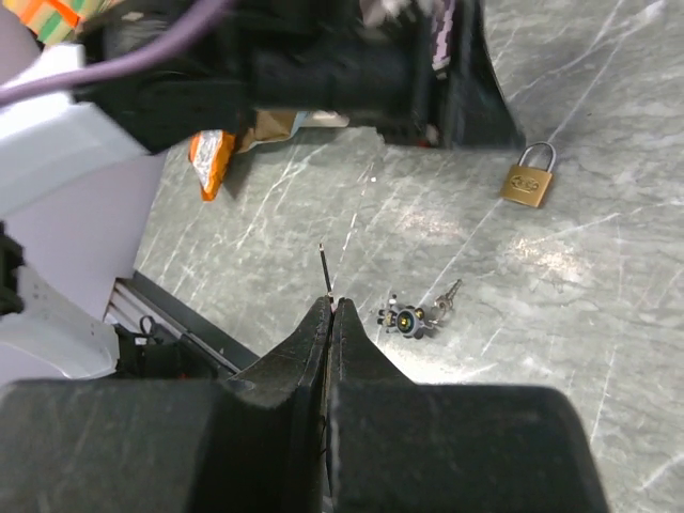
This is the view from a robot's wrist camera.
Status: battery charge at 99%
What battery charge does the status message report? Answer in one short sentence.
The battery charge is reported as 99%.

Between the surface at column 381, row 328 and the surface at column 314, row 21, which is nearer the lens? Tell me briefly.
The surface at column 314, row 21, it seems.

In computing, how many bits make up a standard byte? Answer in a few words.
Eight bits

Guess how far the surface at column 513, row 56 is from the lens. Measure in cm. Answer in a sentence.
Its depth is about 40.3 centimetres.

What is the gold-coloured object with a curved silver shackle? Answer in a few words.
A padlock

distance from camera to the spot at column 446, row 301? Measure in cm. Tell me briefly.
About 39.9 centimetres from the camera.

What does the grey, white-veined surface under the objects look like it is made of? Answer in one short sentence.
It looks like marble or a marble-patterned material.

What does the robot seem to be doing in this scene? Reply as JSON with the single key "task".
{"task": "holding a thin dark stick-like item in the gripper above a table with small objects on it"}

How much distance separates the camera from the surface at column 415, row 314? Measure in cm. Tell me briefly.
Looks like 39.5 centimetres.

